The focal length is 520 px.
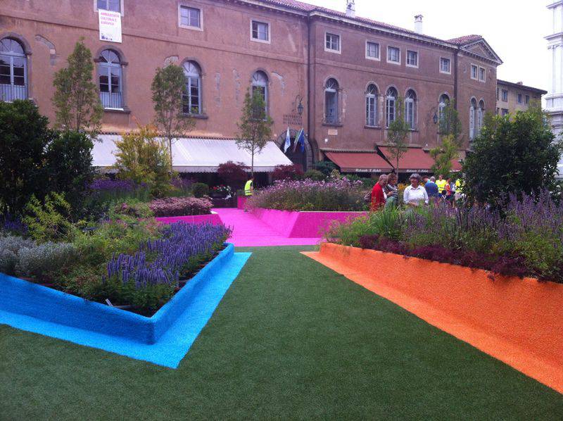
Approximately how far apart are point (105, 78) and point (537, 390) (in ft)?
78.2

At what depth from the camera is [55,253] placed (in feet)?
20.4

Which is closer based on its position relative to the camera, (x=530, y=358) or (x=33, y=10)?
(x=530, y=358)

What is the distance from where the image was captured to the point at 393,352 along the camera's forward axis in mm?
4836

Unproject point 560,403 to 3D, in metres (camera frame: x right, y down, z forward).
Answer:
(2.05, 1.42, 3.83)

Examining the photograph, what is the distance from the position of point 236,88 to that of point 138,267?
23442 millimetres

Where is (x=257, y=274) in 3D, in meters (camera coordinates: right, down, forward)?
(-0.38, 1.04, 8.45)

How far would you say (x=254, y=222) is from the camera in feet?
57.9

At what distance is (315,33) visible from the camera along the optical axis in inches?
1197

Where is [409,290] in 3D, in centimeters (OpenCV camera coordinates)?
(171, 107, 700)

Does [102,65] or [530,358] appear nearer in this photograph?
[530,358]

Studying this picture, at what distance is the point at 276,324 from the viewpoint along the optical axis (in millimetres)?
5660

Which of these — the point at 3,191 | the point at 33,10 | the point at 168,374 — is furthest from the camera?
the point at 33,10

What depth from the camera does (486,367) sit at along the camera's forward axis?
4.51 metres

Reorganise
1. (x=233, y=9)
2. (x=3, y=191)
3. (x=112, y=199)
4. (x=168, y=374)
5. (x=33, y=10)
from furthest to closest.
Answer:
(x=233, y=9) → (x=33, y=10) → (x=112, y=199) → (x=3, y=191) → (x=168, y=374)

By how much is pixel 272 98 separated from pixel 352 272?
873 inches

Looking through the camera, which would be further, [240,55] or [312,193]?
[240,55]

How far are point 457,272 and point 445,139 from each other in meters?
30.1

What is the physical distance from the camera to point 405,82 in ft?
116

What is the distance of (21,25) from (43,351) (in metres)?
21.1

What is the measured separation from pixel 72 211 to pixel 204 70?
19.6 meters

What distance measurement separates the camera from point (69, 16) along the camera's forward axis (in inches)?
899

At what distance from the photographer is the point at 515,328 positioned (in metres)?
5.05
